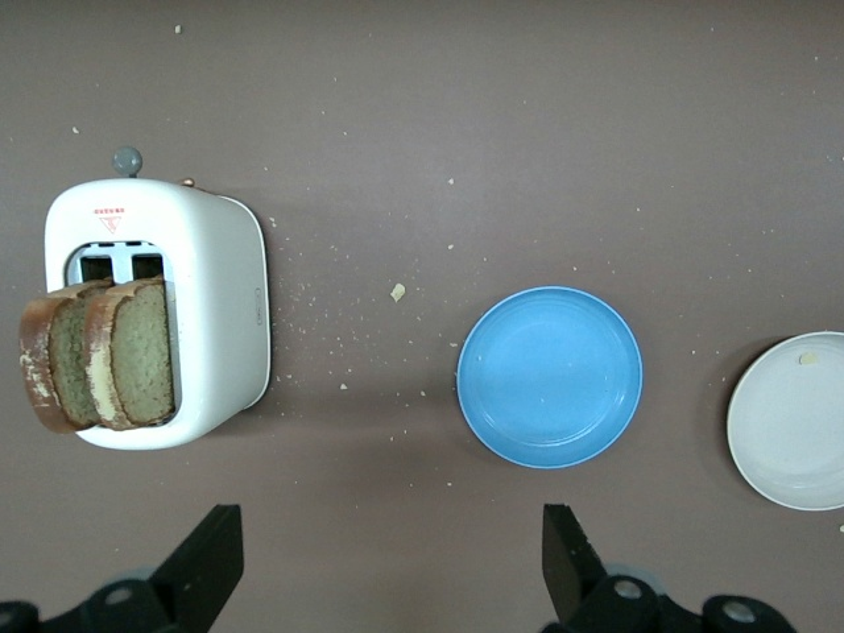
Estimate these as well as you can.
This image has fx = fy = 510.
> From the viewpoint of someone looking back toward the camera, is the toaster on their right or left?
right
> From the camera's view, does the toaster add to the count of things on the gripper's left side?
yes
